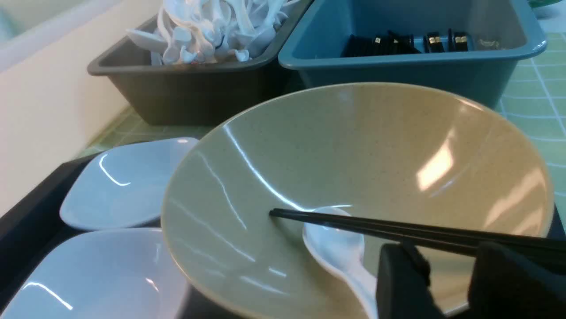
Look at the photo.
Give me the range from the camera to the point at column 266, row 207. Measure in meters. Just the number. 0.298
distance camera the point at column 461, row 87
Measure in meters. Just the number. 0.363
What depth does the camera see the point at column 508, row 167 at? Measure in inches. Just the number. 8.9
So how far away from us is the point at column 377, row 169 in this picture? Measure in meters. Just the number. 0.311
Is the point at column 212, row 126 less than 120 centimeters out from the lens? Yes
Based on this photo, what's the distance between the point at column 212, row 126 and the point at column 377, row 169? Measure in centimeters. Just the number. 25.2
